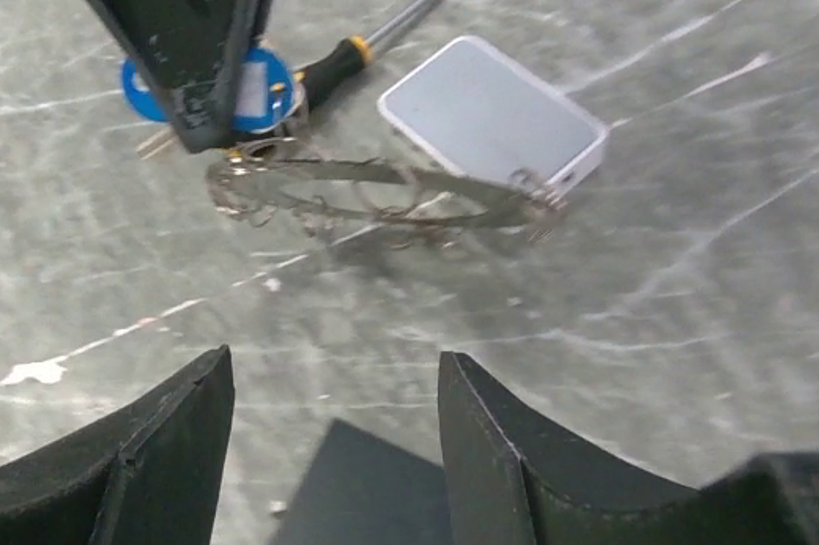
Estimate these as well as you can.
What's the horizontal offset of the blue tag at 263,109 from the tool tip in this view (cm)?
left: 2.1 centimetres
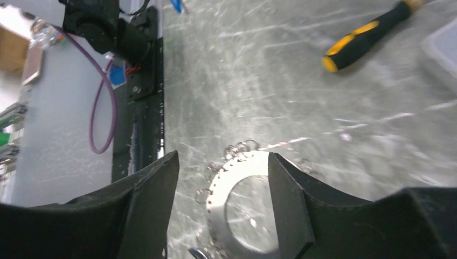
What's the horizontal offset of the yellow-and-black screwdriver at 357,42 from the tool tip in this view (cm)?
right: 13.5 centimetres
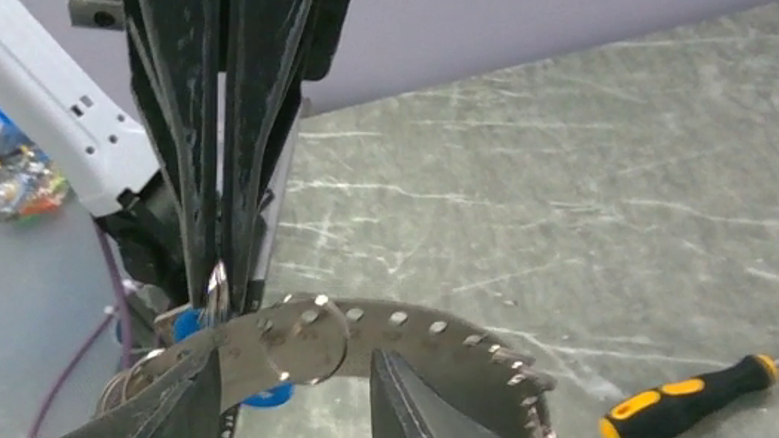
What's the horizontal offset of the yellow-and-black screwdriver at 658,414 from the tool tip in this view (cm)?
right: 19.3 centimetres
